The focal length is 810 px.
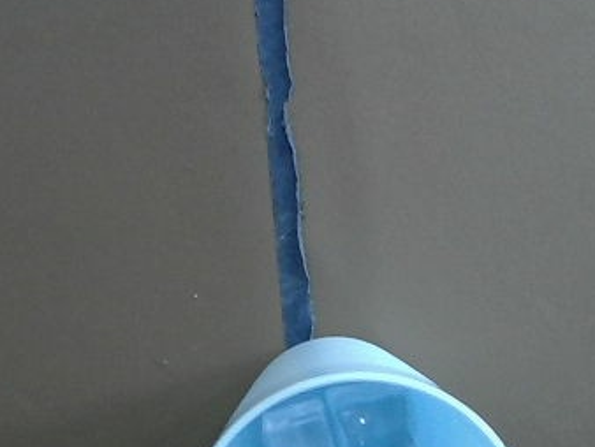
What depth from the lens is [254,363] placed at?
26.0cm

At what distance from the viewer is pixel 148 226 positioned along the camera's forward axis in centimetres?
25.6

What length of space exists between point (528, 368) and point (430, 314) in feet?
0.119

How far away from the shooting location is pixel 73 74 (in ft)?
0.827

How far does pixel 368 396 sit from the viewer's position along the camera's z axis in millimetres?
251

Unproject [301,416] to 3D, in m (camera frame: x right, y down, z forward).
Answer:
(0.001, 0.059, 0.252)

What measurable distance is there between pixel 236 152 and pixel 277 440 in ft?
0.296

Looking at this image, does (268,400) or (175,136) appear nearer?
(268,400)

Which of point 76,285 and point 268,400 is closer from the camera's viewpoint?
point 268,400

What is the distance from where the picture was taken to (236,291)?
25.8 cm

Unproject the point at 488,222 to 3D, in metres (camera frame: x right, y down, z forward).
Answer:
(0.060, 0.000, 0.257)

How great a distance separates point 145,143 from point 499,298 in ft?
0.400

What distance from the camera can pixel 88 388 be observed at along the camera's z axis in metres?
0.260

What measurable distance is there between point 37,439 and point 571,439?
6.73 inches

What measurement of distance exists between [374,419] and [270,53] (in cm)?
11.8

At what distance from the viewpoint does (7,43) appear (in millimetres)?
251

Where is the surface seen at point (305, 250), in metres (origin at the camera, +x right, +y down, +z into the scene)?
(0.002, 0.009, 0.257)

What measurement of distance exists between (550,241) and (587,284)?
0.059 ft

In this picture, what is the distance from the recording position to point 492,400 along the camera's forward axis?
0.262 meters

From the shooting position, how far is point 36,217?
25.6 cm
